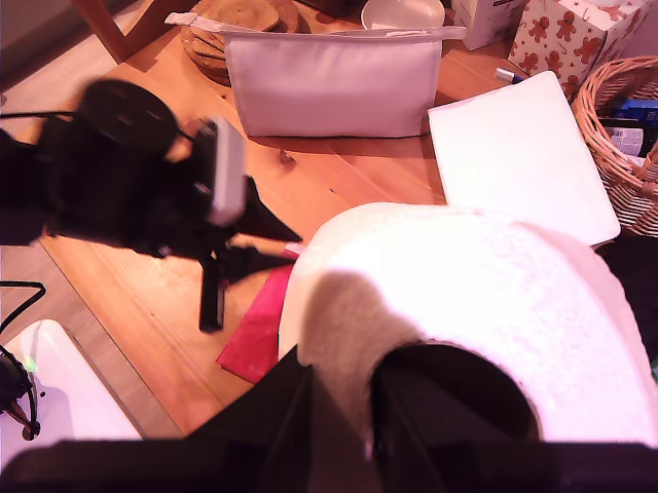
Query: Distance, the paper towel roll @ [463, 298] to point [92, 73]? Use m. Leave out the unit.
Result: 2.184
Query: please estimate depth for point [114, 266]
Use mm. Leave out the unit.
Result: 587
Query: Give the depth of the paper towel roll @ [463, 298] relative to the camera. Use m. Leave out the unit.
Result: 0.093
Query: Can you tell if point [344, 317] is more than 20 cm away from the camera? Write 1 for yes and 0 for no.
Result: 0
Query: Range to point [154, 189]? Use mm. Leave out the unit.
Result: 303
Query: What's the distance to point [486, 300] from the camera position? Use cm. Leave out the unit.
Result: 9.3
